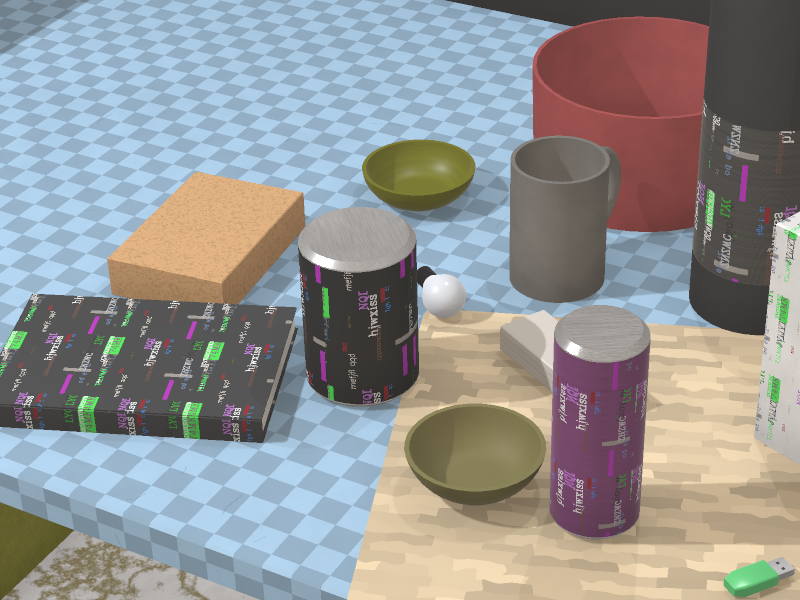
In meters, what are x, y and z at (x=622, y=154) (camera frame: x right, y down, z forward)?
(0.159, -0.104, 1.324)

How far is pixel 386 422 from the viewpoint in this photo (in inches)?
46.18

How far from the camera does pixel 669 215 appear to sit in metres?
1.35

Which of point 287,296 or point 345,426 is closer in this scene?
point 345,426

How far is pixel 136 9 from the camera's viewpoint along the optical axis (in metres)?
1.71

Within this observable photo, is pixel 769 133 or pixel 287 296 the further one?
pixel 287 296

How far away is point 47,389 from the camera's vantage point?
1.18 m

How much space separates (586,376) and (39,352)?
0.40 m

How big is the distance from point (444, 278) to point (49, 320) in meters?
0.27

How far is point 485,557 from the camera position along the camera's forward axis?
106.4 cm

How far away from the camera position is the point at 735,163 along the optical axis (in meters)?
1.18

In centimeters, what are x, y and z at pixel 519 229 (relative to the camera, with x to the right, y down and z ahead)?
(8.2, -4.8, 126.7)

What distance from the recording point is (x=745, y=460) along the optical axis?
1.13 metres

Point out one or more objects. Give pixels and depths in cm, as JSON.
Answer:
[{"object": "bowl", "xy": [418, 174], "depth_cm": 142.5}, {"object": "can", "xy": [598, 420], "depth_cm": 102.2}]

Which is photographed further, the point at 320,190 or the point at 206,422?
the point at 320,190

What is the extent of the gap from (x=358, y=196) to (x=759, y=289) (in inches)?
13.24

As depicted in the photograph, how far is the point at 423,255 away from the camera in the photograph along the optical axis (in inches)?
52.68

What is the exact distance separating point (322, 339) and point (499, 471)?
0.462ft
